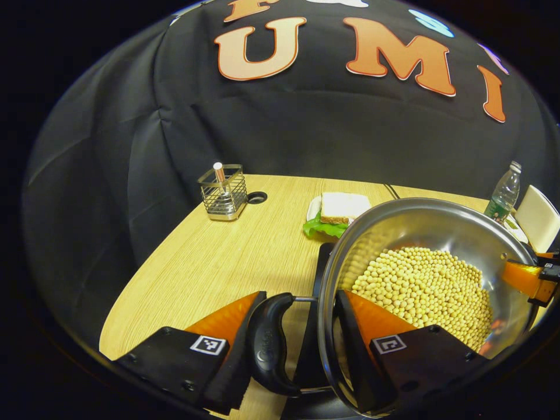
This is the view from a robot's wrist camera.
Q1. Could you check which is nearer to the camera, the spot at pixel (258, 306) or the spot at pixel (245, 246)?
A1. The spot at pixel (258, 306).

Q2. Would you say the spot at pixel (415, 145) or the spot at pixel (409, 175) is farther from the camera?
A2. The spot at pixel (409, 175).

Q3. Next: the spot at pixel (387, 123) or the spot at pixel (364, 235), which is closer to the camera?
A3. The spot at pixel (364, 235).

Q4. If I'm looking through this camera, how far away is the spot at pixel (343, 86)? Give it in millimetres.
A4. About 364 mm.

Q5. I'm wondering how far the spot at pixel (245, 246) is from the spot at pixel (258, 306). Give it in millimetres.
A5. About 277 mm.

